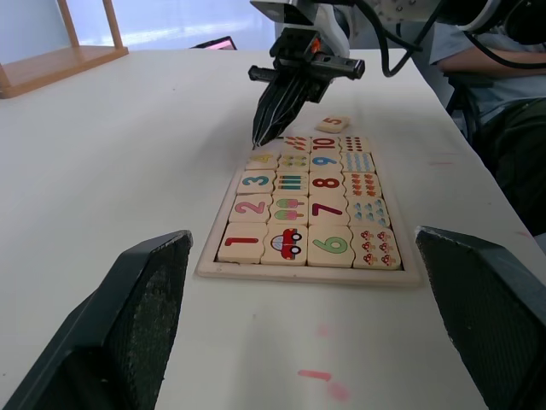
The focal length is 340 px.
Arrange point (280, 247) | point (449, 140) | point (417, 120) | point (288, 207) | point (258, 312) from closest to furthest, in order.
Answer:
point (258, 312), point (280, 247), point (288, 207), point (449, 140), point (417, 120)

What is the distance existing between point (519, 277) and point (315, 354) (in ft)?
0.365

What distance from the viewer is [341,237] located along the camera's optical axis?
0.705 ft

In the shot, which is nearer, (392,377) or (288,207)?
(392,377)

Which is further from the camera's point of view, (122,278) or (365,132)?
(365,132)

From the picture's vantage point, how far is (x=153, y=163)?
0.318 meters

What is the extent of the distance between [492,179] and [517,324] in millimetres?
260

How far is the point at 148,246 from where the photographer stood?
8.1 cm

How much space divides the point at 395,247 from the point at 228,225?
111 millimetres

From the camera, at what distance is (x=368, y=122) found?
0.381 metres

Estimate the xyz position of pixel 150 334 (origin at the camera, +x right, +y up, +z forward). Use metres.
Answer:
(-0.026, -0.028, 0.071)

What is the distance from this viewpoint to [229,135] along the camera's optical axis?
364 millimetres

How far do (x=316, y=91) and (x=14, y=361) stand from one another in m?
0.284

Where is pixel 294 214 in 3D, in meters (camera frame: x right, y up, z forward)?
(0.016, -0.007, 0.236)

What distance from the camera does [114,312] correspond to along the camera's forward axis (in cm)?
5.9

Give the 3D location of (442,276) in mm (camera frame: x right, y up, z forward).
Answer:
(45, -19, 89)

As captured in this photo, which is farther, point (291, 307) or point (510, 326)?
point (291, 307)

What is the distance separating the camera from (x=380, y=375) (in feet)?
0.486

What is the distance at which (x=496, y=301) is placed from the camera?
0.221 ft

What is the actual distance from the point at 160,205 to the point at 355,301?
0.162 metres

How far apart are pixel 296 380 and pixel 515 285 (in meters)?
0.111

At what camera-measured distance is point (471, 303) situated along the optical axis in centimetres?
7.6

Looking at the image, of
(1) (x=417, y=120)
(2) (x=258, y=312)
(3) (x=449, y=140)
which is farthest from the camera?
(1) (x=417, y=120)
